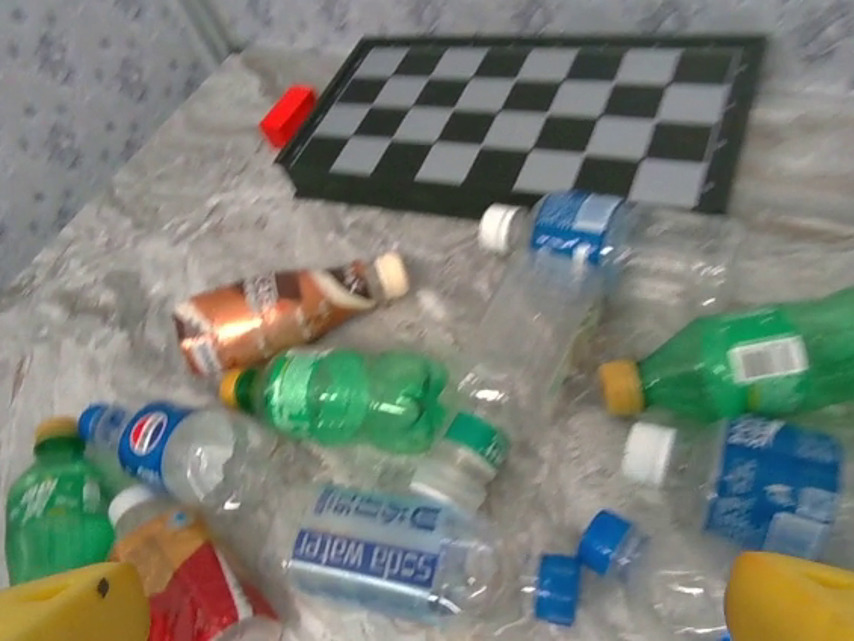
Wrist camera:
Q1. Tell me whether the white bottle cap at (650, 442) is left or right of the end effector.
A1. right

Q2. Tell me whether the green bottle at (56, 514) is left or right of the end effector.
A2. left

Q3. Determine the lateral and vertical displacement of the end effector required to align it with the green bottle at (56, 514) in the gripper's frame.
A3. left: 22.4cm; down: 16.0cm

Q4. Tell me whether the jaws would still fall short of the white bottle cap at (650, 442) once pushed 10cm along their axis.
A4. yes

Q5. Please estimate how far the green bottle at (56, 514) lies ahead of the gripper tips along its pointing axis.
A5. 21.0cm

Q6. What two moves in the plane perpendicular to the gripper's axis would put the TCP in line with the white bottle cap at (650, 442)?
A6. right: 10.9cm; down: 8.8cm

